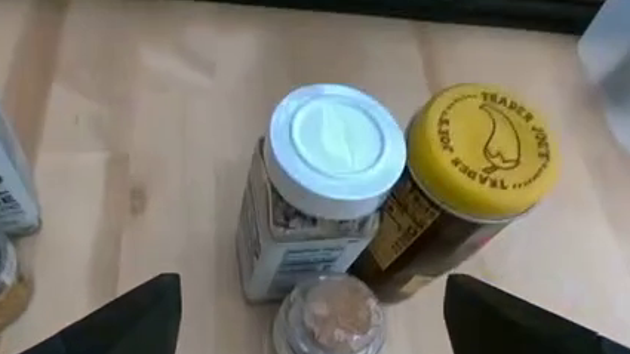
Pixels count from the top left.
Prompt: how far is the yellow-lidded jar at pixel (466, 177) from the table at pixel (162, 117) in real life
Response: Straight line: 17.9 cm.

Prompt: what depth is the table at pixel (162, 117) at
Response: 26.9 cm or so.

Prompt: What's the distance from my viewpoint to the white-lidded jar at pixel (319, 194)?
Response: Somewhere near 14.2 cm.

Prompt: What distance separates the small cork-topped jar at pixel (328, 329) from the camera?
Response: It's 17.1 cm away.

